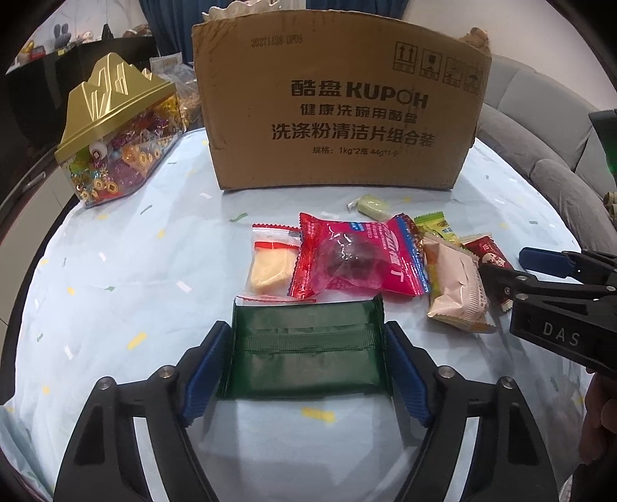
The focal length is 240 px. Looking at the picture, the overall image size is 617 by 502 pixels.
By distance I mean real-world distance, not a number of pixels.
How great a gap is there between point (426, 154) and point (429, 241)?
0.307 ft

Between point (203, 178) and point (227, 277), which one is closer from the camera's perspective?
point (227, 277)

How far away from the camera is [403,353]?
0.08 metres

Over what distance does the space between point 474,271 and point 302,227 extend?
0.345 feet

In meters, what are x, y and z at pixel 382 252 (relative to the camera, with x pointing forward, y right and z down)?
(0.121, 0.041, -0.005)

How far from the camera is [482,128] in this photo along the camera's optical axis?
2.218 ft

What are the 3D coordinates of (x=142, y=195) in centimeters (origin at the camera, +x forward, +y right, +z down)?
(21.1, -18.2, -7.5)

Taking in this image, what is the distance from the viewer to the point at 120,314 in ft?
0.40

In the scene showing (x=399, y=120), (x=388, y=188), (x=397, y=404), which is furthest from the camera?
(x=388, y=188)

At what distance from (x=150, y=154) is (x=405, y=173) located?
29.7 centimetres

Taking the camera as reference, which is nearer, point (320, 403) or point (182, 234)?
point (320, 403)

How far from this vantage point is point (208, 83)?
0.12 m

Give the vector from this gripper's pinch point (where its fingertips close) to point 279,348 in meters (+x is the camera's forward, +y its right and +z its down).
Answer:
(-0.024, -0.012, 0.005)

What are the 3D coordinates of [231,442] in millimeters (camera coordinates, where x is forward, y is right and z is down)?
(83, -35, 83)

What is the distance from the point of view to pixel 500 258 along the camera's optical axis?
12.6 centimetres

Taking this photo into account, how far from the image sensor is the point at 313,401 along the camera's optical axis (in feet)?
0.32

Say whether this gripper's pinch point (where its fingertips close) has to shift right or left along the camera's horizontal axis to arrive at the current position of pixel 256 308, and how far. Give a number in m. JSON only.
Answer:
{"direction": "left", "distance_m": 0.025}

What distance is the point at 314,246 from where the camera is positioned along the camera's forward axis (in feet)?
0.42

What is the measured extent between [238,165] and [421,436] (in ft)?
0.72

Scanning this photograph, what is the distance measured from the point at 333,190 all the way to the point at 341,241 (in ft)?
0.29

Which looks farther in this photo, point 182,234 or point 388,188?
point 388,188

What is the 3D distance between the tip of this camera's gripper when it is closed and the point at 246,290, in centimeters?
3.9

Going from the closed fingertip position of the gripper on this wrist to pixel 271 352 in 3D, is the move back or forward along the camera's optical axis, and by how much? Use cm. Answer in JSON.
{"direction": "back", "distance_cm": 2.5}

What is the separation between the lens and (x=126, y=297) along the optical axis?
13.1 cm

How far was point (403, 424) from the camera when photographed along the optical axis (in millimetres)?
87

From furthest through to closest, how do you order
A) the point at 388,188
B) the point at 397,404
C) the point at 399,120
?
the point at 388,188
the point at 399,120
the point at 397,404

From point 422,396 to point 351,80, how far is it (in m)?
0.18
